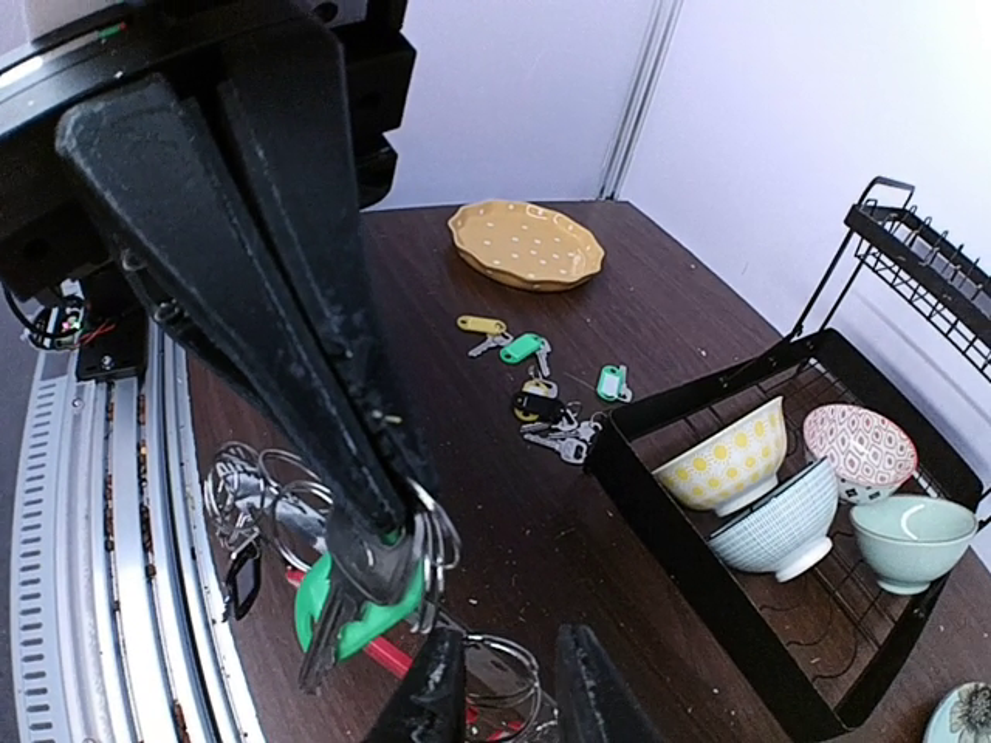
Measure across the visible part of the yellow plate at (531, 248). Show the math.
Actual size ≈ 19.0 cm
Edges: (449, 227), (601, 265)
Apparent size = sqrt((601 - 449)^2 + (265 - 227)^2) = 157 px
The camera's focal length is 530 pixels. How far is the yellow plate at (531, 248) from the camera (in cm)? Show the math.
Distance = focal length * actual size / apparent size = 530 * 19.0 / 157 = 64.1 cm
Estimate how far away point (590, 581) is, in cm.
34.6
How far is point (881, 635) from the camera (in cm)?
31.8
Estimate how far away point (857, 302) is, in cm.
55.6
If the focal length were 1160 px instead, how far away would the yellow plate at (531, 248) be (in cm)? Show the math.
Distance = focal length * actual size / apparent size = 1160 * 19.0 / 157 = 140.4 cm
